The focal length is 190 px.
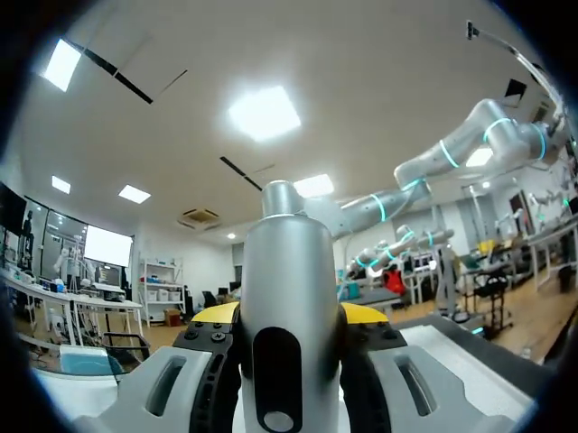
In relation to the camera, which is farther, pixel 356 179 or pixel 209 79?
pixel 356 179

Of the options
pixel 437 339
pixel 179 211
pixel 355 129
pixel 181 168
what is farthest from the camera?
pixel 179 211

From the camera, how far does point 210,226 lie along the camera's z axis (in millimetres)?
4746

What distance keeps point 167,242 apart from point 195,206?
178.5cm

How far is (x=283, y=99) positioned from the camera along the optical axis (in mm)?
1604

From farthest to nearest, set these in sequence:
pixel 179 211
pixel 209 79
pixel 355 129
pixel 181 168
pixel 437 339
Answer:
pixel 179 211, pixel 181 168, pixel 355 129, pixel 209 79, pixel 437 339

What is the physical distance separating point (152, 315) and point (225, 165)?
12.644ft

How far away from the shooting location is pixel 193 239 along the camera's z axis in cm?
516.2

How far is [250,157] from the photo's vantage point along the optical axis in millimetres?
2496

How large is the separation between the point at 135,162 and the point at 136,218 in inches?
98.32

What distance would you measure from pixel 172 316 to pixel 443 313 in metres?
4.92

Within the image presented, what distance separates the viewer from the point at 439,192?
3.75 meters

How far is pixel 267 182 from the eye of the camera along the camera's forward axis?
3161 mm

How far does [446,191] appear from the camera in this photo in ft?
12.11

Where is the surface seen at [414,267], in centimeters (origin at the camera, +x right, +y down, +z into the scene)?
(299.8, 109.7, 400.5)

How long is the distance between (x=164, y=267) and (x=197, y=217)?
1715 mm

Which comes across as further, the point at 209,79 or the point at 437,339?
the point at 209,79

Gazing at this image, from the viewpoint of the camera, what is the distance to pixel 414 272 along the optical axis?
395.6 cm

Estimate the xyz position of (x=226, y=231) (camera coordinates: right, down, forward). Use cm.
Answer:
(-186.9, 21.8, 508.1)

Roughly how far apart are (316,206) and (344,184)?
3.18m

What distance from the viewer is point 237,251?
6095 mm

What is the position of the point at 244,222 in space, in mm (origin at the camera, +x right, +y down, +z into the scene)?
(-1241, -29, 4706)

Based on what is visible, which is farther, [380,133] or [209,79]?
[380,133]
